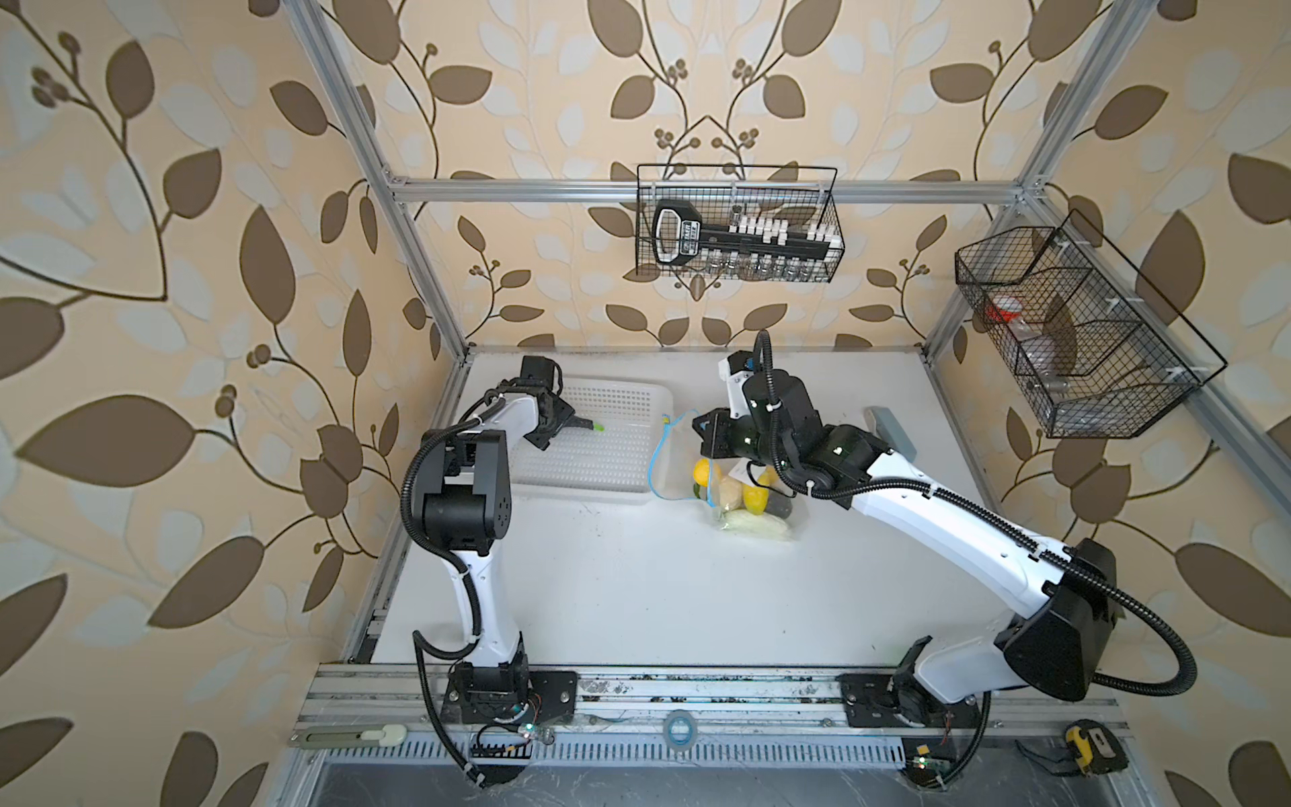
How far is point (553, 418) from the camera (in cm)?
89.6
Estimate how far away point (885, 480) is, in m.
0.508
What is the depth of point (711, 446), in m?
0.652
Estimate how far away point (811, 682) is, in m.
0.778
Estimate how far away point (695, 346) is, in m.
1.267
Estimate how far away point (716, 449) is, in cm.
65.8
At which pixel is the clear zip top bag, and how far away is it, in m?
(745, 500), 0.889 m
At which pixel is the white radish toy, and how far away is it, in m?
(768, 526), 0.892 m
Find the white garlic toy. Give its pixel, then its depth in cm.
(731, 495), 89.4 cm
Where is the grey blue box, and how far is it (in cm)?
(883, 424), 102.4 cm
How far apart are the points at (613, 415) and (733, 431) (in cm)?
46.3
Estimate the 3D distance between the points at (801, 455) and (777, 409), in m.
0.062
